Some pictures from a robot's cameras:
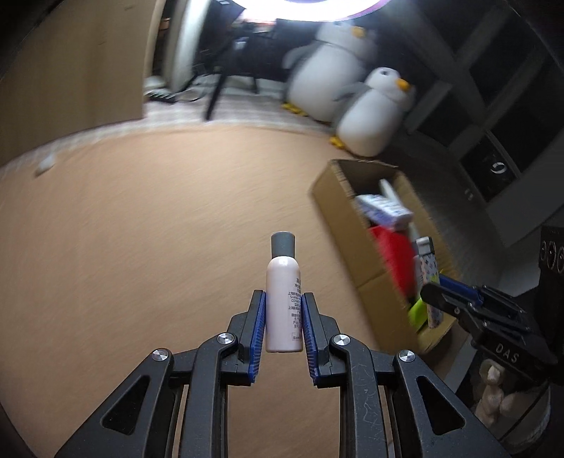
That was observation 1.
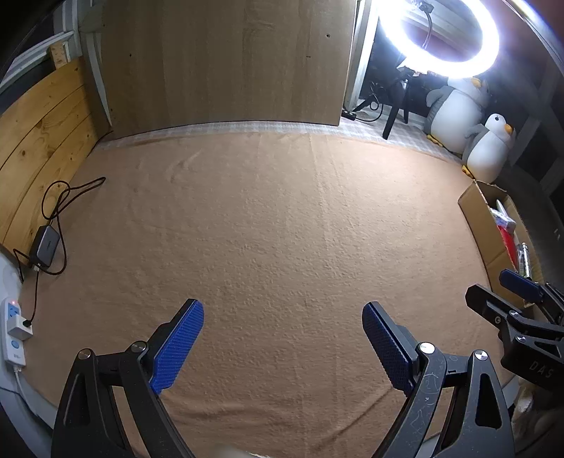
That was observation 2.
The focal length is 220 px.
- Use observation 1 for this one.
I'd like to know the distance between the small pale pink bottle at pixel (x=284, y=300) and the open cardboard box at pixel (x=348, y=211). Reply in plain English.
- The distance of the small pale pink bottle at pixel (x=284, y=300) from the open cardboard box at pixel (x=348, y=211) is about 15.5 centimetres.
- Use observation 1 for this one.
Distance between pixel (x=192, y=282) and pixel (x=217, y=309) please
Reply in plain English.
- Straight-line distance, pixel (x=192, y=282) to pixel (x=217, y=309): 3.2 centimetres.
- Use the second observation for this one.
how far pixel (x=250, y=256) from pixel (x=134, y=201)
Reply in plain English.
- Pixel (x=134, y=201) lies at a distance from pixel (x=250, y=256) of about 20.4 centimetres.
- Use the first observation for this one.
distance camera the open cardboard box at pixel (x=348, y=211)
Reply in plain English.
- Seen from the camera, the open cardboard box at pixel (x=348, y=211) lies at a depth of 23.4 centimetres.
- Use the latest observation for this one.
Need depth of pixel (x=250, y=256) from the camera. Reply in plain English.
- Pixel (x=250, y=256) lies at roughly 24.3 centimetres from the camera.
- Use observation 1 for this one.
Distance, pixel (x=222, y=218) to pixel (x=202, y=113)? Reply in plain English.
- The distance separating pixel (x=222, y=218) and pixel (x=202, y=113) is roughly 21.0 centimetres.
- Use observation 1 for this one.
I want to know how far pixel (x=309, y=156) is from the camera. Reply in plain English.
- The distance between the camera and pixel (x=309, y=156) comes out to 32.7 centimetres.
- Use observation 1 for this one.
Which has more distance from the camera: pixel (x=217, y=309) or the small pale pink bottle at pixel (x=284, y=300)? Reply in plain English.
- From the camera's viewpoint, the farther of the small pale pink bottle at pixel (x=284, y=300) and pixel (x=217, y=309) is pixel (x=217, y=309).
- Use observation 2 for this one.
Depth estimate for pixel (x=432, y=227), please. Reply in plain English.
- The depth of pixel (x=432, y=227) is 29.0 centimetres.
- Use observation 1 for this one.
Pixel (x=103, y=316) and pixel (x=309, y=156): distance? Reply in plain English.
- distance from pixel (x=103, y=316) to pixel (x=309, y=156) is roughly 33.8 centimetres
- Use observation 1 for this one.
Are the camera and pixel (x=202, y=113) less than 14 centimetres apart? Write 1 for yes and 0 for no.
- 0
